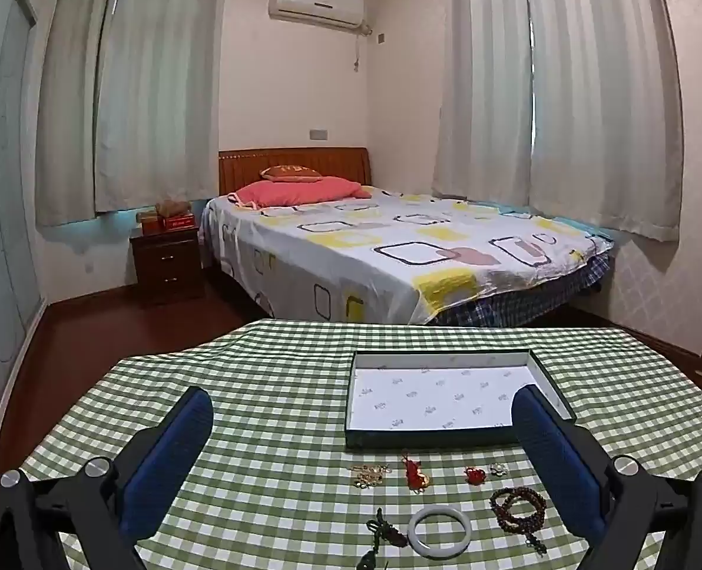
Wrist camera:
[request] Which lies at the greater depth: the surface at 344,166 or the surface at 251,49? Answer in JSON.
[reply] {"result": "surface at 344,166"}
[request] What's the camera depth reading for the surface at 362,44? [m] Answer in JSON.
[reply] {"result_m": 2.83}
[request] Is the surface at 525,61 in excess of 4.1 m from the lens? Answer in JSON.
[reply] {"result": false}
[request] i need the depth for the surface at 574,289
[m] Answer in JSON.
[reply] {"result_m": 1.40}
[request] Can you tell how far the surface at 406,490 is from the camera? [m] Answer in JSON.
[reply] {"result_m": 0.37}
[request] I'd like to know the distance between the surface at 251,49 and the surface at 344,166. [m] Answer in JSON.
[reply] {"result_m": 1.30}
